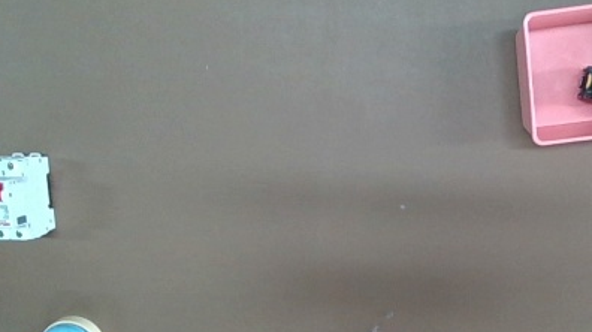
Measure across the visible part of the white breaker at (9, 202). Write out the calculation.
Physical size ≈ 7.9 cm
Edge pixels: (4, 156), (14, 240)
Size in the image = √((14 − 4)² + (240 − 156)²) = 85 px
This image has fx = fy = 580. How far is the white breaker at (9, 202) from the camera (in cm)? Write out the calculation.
Distance from the camera = focal length × physical size ÷ size in the image = 580 × 7.9 ÷ 85 = 53.9 cm
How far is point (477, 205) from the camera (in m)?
0.570
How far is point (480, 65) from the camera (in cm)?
54.3
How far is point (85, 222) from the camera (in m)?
0.581
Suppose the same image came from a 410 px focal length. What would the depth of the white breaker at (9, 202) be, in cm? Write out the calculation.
Distance from the camera = focal length × physical size ÷ size in the image = 410 × 7.9 ÷ 85 = 38.1 cm
